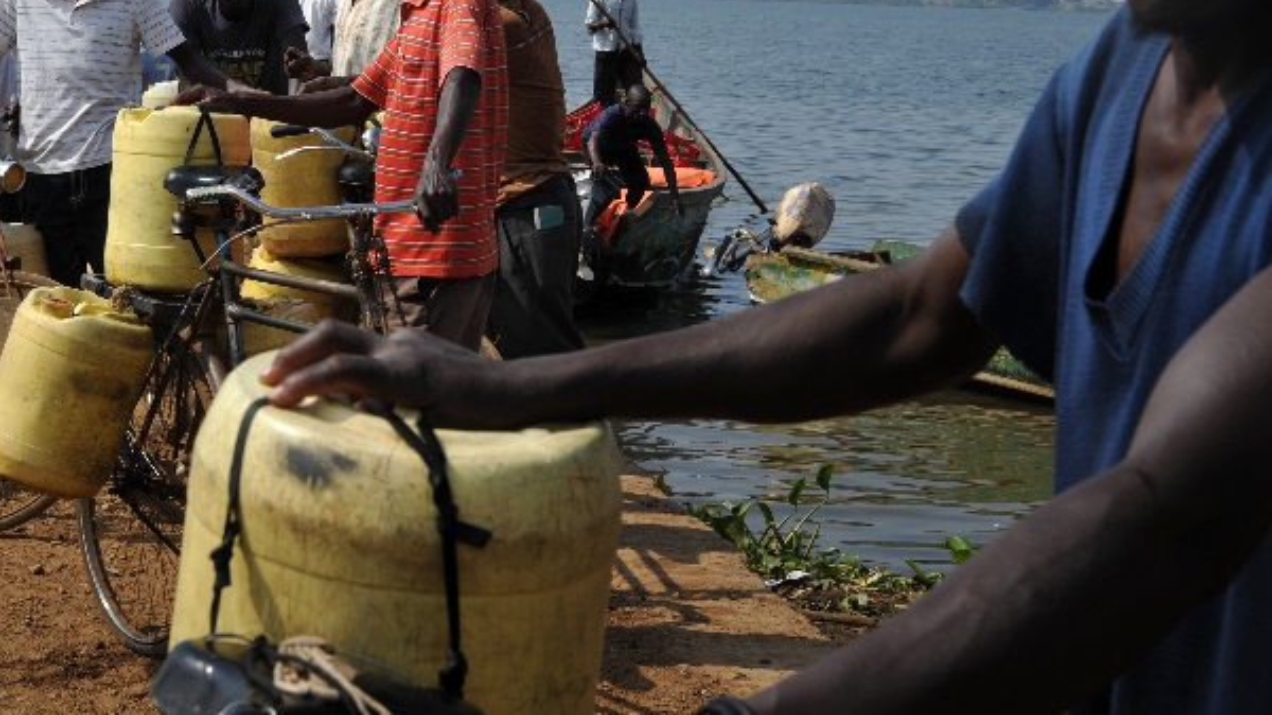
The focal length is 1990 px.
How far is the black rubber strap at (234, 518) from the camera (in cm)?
218.2
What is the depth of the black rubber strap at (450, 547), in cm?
214.3
